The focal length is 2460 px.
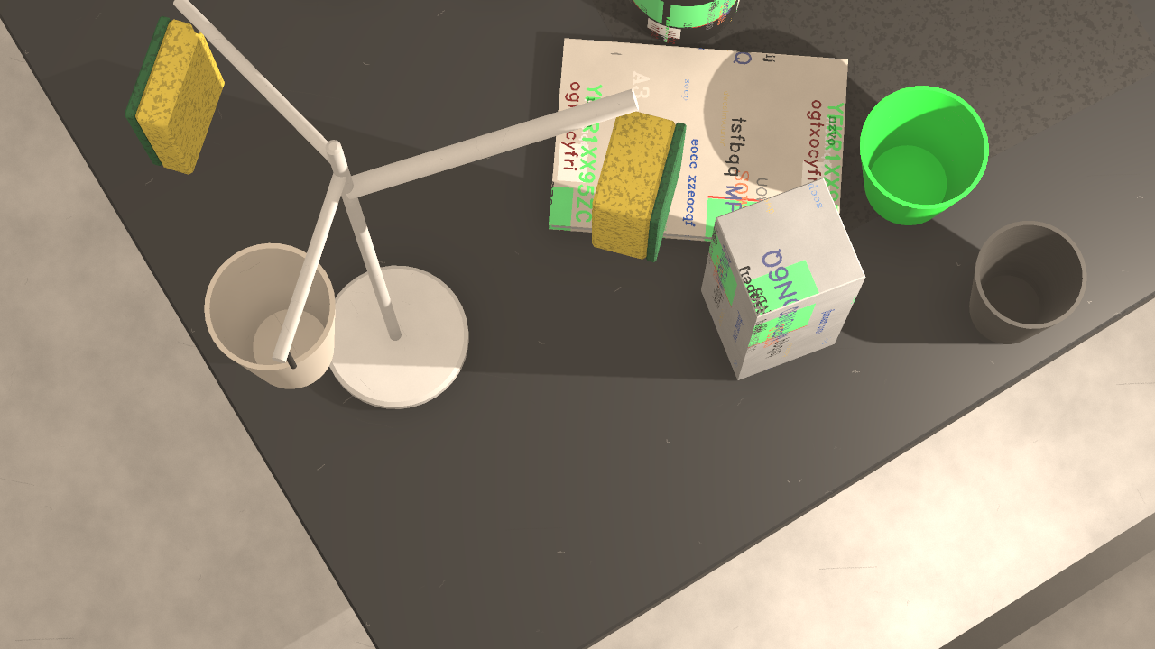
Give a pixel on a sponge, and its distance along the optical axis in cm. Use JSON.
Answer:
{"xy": [175, 95], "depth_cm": 139.4}

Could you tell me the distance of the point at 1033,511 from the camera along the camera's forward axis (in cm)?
239.1

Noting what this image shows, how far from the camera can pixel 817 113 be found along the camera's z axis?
1.810m

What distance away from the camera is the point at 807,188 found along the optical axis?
5.253ft

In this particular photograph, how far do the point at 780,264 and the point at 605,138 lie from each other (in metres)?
0.262

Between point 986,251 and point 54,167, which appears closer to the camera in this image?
point 986,251

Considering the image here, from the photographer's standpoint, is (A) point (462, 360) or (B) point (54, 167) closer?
(A) point (462, 360)

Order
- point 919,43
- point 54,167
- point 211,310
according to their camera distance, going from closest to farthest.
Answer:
1. point 211,310
2. point 919,43
3. point 54,167

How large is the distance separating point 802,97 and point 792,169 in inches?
2.18

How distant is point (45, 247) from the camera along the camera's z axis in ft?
8.042

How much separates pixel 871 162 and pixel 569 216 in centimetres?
22.4

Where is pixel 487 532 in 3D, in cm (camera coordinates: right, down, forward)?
(-6.4, 14.8, 175.4)

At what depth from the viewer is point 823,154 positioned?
5.915ft

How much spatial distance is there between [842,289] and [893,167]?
23.7 cm

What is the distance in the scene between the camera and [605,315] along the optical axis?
5.870ft

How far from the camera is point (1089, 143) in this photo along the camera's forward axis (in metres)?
1.818

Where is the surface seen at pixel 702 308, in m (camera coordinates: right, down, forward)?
(0.091, -0.011, 1.790)

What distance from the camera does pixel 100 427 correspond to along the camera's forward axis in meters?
2.410
